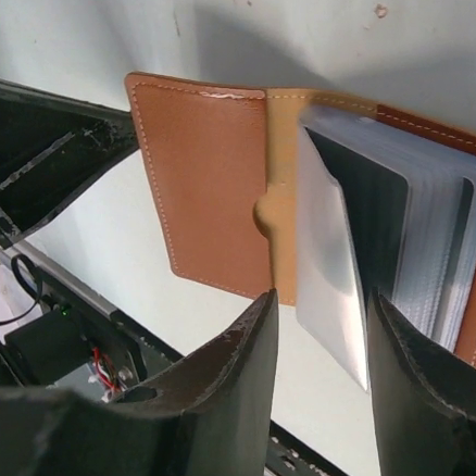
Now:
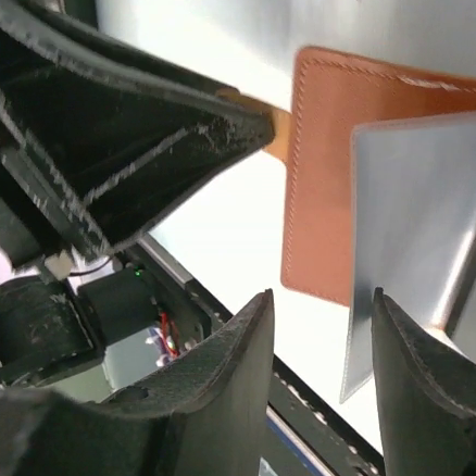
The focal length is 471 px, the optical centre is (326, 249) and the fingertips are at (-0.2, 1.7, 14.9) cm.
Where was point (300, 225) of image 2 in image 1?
[171, 219]
